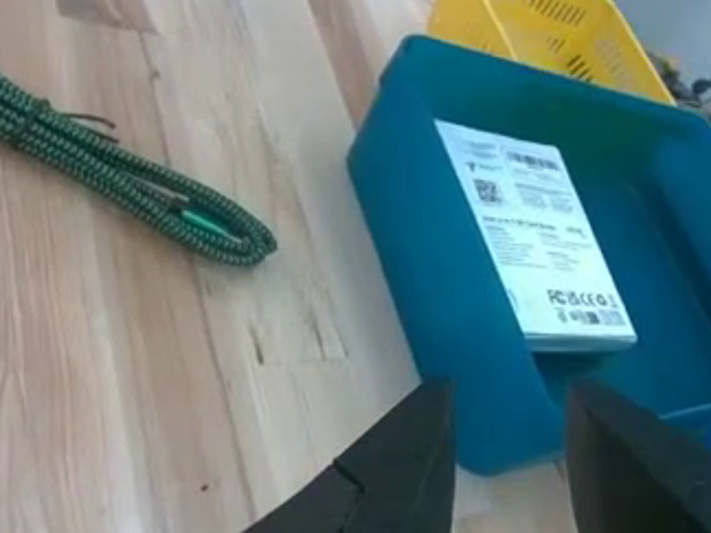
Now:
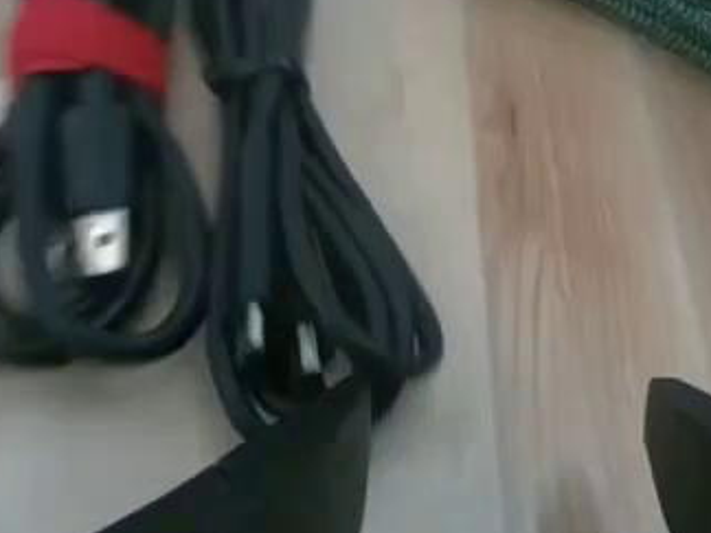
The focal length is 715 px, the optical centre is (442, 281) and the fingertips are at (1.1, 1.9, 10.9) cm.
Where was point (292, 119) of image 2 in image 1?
out of view
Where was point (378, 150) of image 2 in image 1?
out of view
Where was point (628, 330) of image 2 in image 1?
[70, 422]
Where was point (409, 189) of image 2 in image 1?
out of view
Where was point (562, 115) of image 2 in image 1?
[27, 260]
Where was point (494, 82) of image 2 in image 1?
out of view
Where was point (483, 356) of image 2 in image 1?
out of view
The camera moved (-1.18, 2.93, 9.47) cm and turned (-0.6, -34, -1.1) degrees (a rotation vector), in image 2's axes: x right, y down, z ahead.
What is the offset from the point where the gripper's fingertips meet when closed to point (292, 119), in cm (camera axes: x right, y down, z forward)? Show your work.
Match in image 1: out of view, so can't triangulate
Depth by eye ≈ 13.8 cm
Right of the camera = (x - centre x) * depth / focal length = (292 - 442) * 13.8 / 715 = -2.9 cm
Down from the camera = (y - centre y) * depth / focal length = (119 - 281) * 13.8 / 715 = -3.1 cm
From the fingertips = (right, down, depth) - fingertips = (-2.9, -3.1, 13.8) - (1.1, 1.9, 10.9) = (-4.0, -5.0, 2.9) cm
If I closed now, would that point be between the fingertips? no
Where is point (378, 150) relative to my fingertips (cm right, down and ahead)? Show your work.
Match in image 1: out of view, so can't triangulate
Depth by eye ≈ 16.1 cm
Right of the camera = (x - centre x) * depth / focal length = (378 - 442) * 16.1 / 715 = -1.4 cm
Down from the camera = (y - centre y) * depth / focal length = (150 - 281) * 16.1 / 715 = -2.9 cm
From the fingertips = (right, down, depth) - fingertips = (-1.4, -2.9, 16.1) - (1.1, 1.9, 10.9) = (-2.5, -4.8, 5.2) cm
If I closed now, would that point be between the fingertips? no
